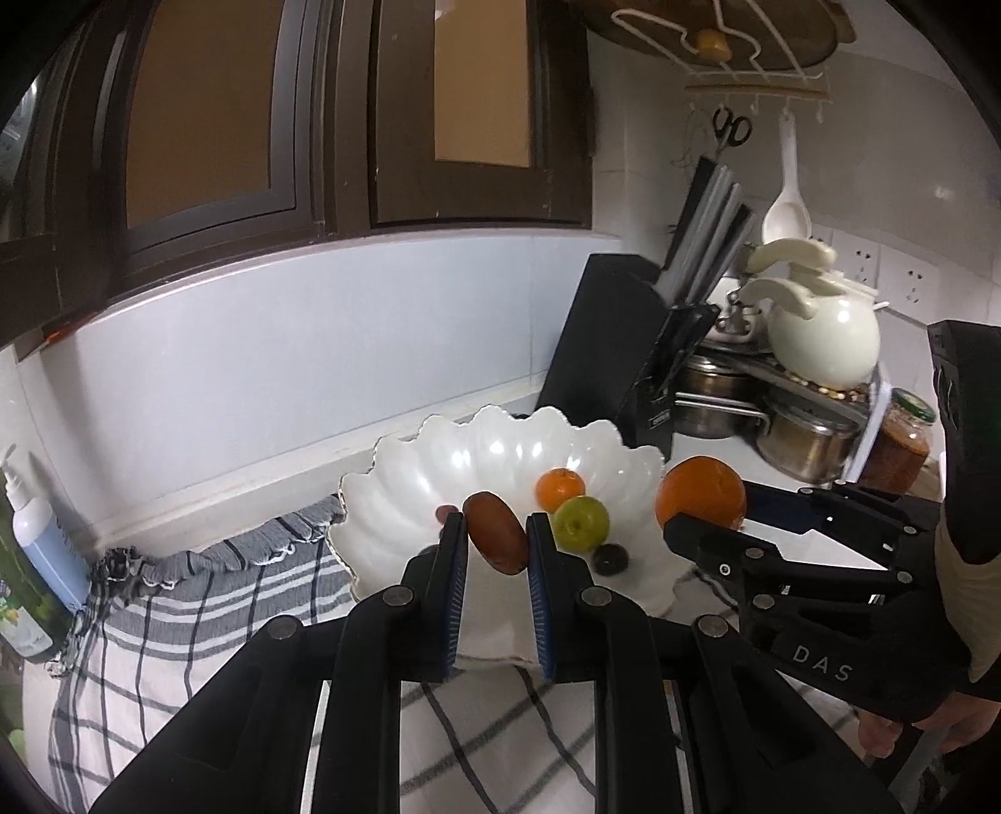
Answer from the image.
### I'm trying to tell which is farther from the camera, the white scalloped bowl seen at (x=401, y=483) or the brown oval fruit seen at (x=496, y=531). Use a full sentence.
Given the white scalloped bowl seen at (x=401, y=483) and the brown oval fruit seen at (x=496, y=531), the farther one from the lens is the white scalloped bowl.

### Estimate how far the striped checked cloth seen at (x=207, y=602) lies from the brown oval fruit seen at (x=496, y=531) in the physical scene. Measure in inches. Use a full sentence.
The brown oval fruit seen at (x=496, y=531) and the striped checked cloth seen at (x=207, y=602) sit about 12.4 inches from each other.

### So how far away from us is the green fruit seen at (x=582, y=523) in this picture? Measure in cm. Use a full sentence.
From the viewpoint of this photo, the green fruit seen at (x=582, y=523) is 29.2 centimetres away.

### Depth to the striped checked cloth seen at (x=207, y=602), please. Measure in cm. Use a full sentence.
From the lens, the striped checked cloth seen at (x=207, y=602) is about 24.6 centimetres away.

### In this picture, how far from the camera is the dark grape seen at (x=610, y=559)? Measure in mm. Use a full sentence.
The dark grape seen at (x=610, y=559) appears at a camera distance of 278 millimetres.

